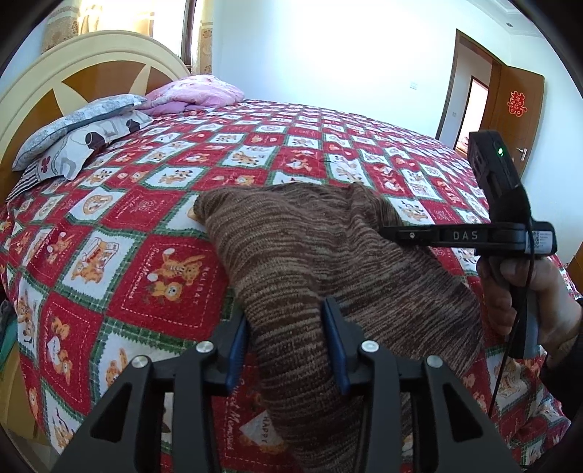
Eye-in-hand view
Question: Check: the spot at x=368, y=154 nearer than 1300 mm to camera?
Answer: Yes

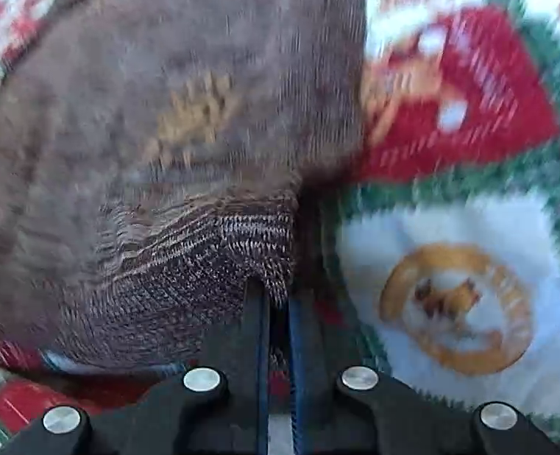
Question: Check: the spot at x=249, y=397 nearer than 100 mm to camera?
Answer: Yes

